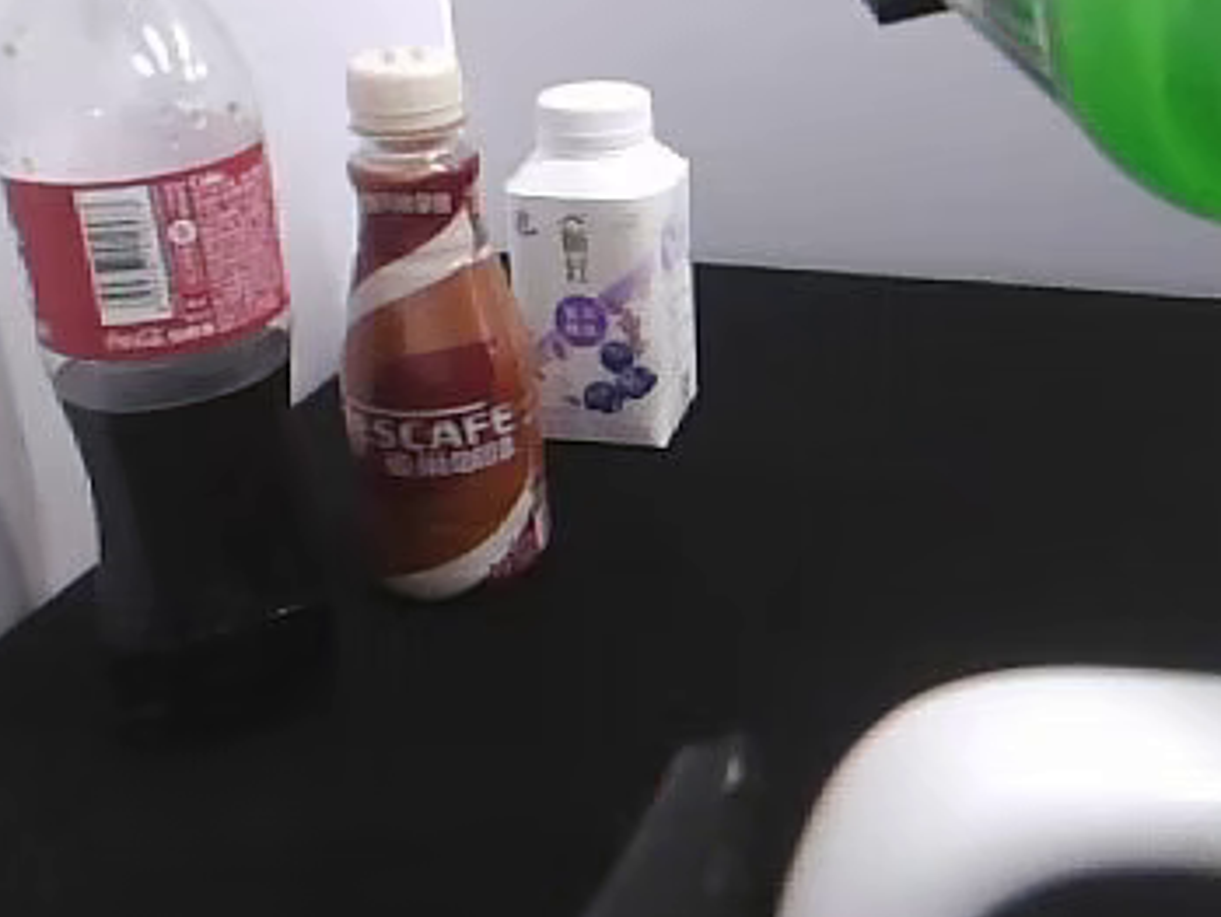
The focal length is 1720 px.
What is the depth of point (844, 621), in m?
0.518
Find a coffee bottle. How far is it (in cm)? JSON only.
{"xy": [442, 344], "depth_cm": 51.7}
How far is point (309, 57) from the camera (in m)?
0.693
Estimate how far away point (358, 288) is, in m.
0.522
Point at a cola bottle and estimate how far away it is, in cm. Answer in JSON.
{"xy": [148, 271], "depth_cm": 42.5}
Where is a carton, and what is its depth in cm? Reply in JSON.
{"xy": [600, 264], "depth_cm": 62.6}
